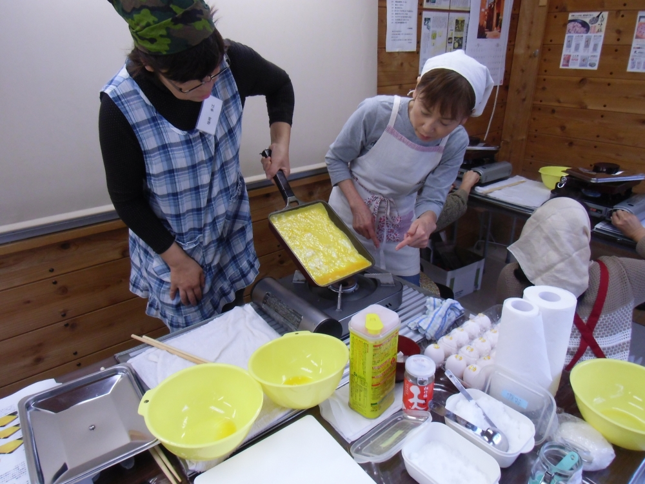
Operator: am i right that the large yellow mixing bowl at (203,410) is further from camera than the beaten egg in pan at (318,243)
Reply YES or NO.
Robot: NO
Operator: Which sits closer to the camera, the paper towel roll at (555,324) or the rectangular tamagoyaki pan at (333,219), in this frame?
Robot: the paper towel roll
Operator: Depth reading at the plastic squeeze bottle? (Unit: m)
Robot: around 0.904 m
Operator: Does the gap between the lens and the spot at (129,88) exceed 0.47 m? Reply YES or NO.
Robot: YES
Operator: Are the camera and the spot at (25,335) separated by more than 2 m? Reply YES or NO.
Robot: NO
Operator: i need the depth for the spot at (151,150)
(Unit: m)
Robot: around 1.157 m
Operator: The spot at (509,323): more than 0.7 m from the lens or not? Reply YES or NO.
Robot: YES
